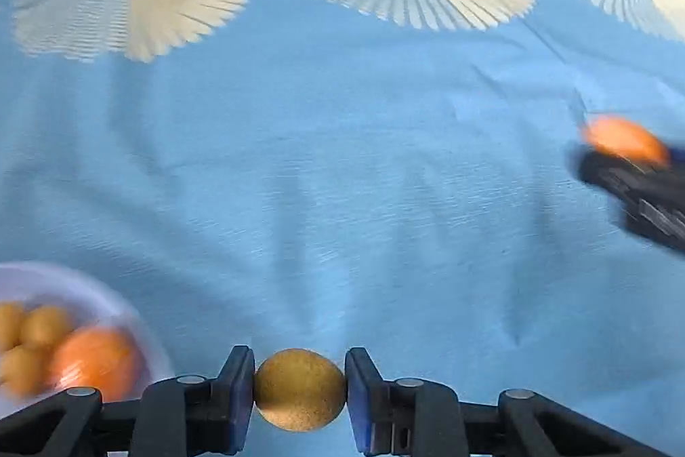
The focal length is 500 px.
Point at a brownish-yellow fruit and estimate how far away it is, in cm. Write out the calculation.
Pixel: (299, 391)
Edge pixels: (299, 349), (299, 431)
Apparent size = 431 − 349 = 82 px
Real size ≈ 2.3 cm
Distance = focal length × real size / apparent size = 500 × 2.3 / 82 = 14.0 cm
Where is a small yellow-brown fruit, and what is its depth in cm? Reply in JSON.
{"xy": [47, 323], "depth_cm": 21.9}
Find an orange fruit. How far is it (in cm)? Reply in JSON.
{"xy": [99, 357], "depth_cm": 20.1}
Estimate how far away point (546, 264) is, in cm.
26.4
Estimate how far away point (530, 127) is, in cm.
32.1
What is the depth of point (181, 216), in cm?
27.9
